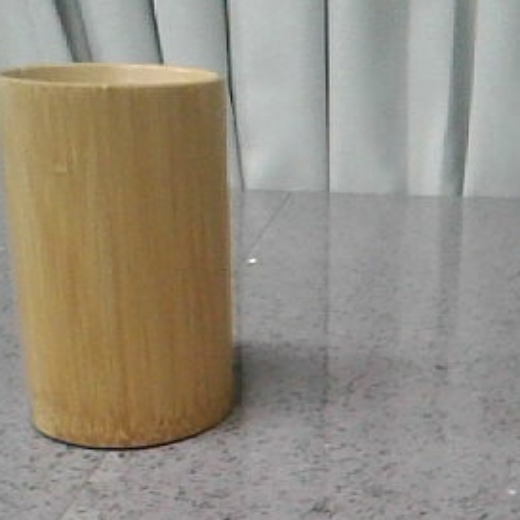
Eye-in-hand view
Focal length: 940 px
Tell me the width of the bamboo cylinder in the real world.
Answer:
78 millimetres
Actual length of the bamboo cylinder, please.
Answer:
148 millimetres
